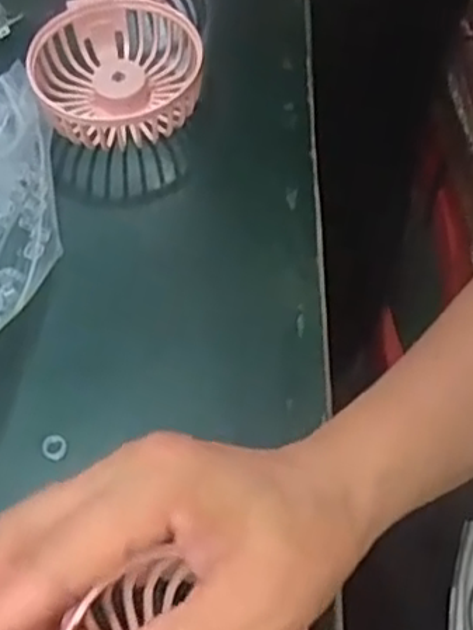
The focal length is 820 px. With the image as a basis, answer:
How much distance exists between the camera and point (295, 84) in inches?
17.21

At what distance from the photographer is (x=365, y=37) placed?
25.46 inches

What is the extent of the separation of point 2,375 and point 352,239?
592 millimetres

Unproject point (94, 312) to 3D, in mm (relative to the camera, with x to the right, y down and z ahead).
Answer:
(-67, -1, 386)

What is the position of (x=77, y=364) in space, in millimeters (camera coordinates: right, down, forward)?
(-72, 22, 372)

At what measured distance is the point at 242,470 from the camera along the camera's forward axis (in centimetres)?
25.0

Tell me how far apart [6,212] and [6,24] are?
0.128 m

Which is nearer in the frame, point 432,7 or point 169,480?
point 169,480

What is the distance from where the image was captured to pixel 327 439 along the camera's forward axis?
0.926ft

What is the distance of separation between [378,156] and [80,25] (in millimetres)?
426

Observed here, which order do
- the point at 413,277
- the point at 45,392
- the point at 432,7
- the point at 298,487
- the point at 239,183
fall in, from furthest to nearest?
1. the point at 413,277
2. the point at 432,7
3. the point at 239,183
4. the point at 45,392
5. the point at 298,487

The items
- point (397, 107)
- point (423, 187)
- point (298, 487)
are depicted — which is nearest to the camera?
point (298, 487)

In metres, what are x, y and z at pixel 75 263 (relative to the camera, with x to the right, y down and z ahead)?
(-0.076, -0.025, 0.383)

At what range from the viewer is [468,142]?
0.722m

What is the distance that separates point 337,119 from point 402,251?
200 mm

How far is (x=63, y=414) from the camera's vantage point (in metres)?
0.355

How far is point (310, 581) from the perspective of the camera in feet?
0.805

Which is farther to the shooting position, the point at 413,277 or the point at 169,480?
the point at 413,277

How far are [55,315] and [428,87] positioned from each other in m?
0.471

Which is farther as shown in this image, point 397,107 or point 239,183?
point 397,107

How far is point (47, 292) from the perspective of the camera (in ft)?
1.225

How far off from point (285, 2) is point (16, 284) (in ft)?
0.762

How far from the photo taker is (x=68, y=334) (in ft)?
1.229
